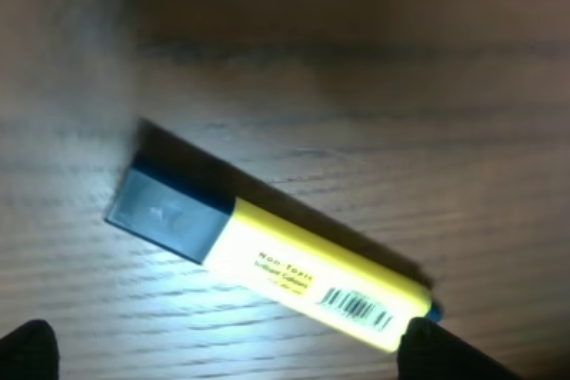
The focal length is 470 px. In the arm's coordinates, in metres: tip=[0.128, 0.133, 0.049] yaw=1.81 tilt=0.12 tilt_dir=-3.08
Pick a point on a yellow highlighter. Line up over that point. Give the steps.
Yellow highlighter: at (255, 249)
Spot straight below the gripper: (221, 252)
Offset right in the picture ≈ 0.011 m
Offset up in the picture ≈ 0.002 m
Picture right, in the arm's axes = (cos(yaw), sin(yaw)) = (cos(1.81), sin(1.81)) = (-0.237, 0.972)
Picture up, in the arm's axes = (-sin(yaw), cos(yaw)) = (-0.972, -0.237)
Move = offset right × picture right + offset up × picture up = 0.011 × (-0.237, 0.972) + 0.002 × (-0.972, -0.237) = (-0.005, 0.010) m
Target = tip + move = (0.128, 0.133) + (-0.005, 0.010) = (0.123, 0.143) m
Distance to move = √((-0.005)² + 0.010²) = 0.011 m
Lined up before moving (within 0.02 m)? 0.011 < 0.02, so yes
